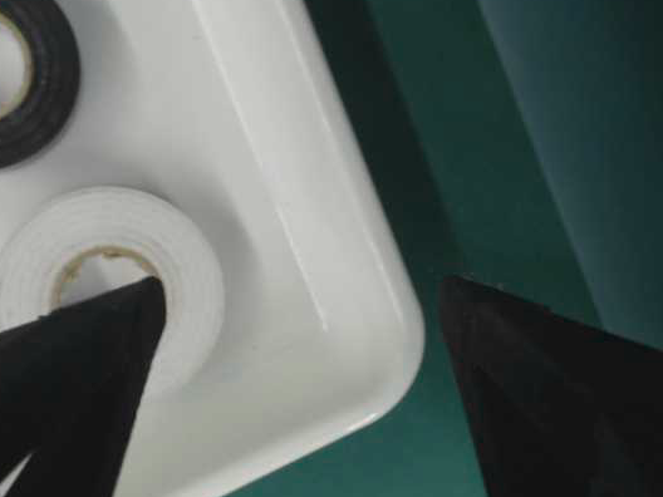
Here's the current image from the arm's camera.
[INFO] lens-to-white tape roll near 106,277 distance: 273mm
[INFO] the white tape roll near 106,277 / the spot at 92,212 distance: 22mm
[INFO] depth to the spot at 92,212: 268mm
[INFO] the spot at 241,466 depth (from camera): 266mm
[INFO] the spot at 445,352 depth beyond the spot at 111,235: 55mm
[INFO] camera range to the spot at 237,183: 300mm
[INFO] the spot at 416,272 camera range: 321mm
[INFO] 3D distance between the spot at 237,183 and the spot at 445,352: 106mm
